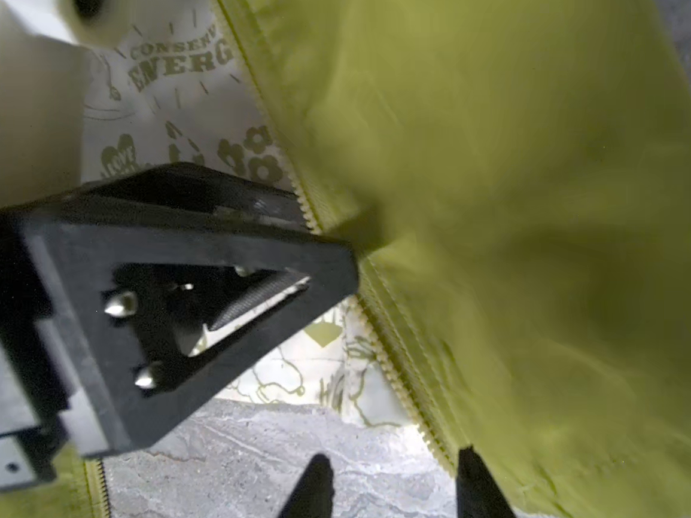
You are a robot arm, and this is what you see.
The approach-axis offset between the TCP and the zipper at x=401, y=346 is 6.1 cm.
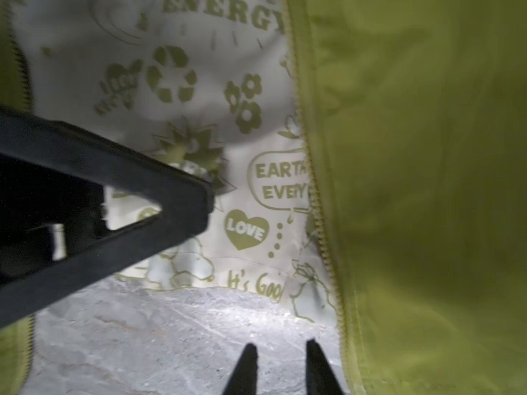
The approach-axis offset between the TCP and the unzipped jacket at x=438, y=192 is 6.0 cm.
